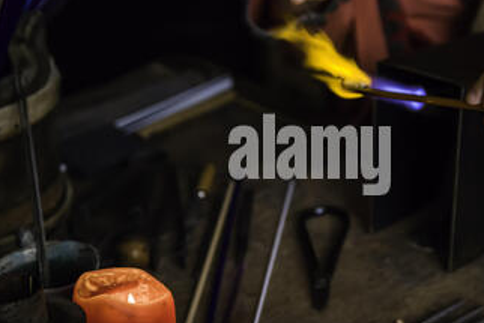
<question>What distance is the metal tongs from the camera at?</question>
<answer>approx. 909 millimetres</answer>
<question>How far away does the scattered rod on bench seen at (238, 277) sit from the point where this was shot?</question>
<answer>approx. 888 millimetres</answer>
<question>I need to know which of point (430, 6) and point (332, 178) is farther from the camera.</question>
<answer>point (430, 6)</answer>
